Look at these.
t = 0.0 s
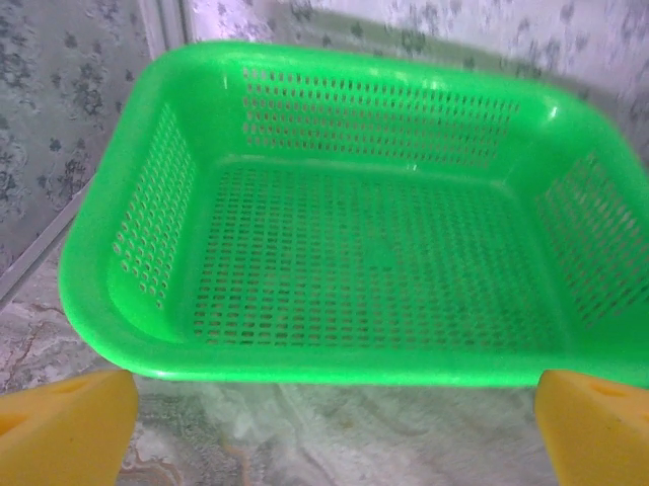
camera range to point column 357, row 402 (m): 0.267
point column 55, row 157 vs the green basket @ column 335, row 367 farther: point column 55, row 157
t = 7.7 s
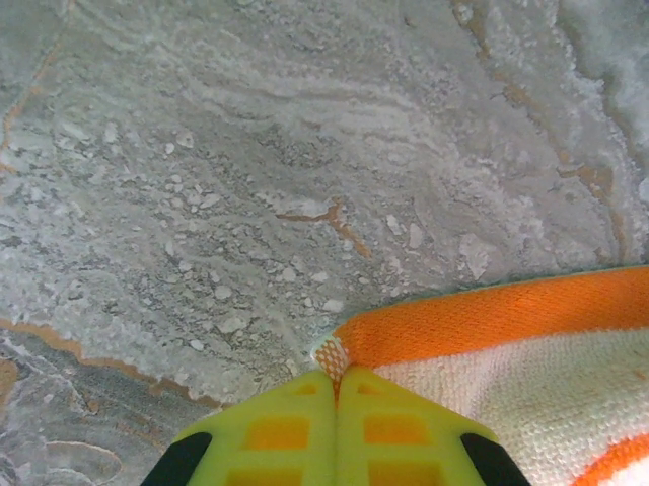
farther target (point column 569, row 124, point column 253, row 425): point column 569, row 124
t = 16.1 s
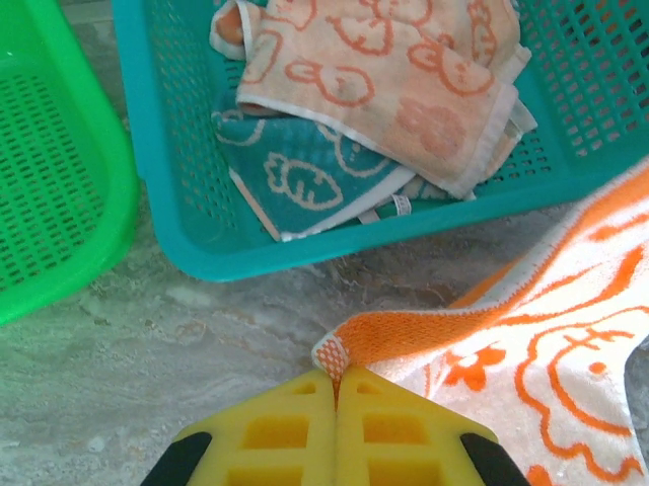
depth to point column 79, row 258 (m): 0.201
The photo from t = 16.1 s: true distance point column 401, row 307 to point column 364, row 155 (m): 0.119
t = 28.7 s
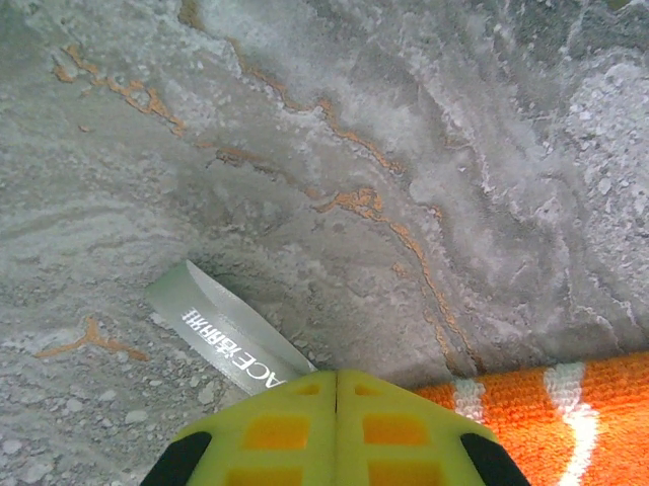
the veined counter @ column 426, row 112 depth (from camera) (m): 0.089
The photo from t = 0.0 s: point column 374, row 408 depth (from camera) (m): 0.267
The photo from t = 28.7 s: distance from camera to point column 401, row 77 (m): 0.087
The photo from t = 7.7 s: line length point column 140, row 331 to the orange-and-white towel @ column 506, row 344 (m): 0.084
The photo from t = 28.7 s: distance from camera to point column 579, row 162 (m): 0.099
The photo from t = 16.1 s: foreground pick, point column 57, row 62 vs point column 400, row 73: point column 57, row 62
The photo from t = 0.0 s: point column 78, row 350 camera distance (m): 0.261
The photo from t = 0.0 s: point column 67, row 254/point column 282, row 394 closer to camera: point column 67, row 254
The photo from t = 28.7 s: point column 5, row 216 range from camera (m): 0.075
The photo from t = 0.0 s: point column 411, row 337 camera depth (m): 0.294
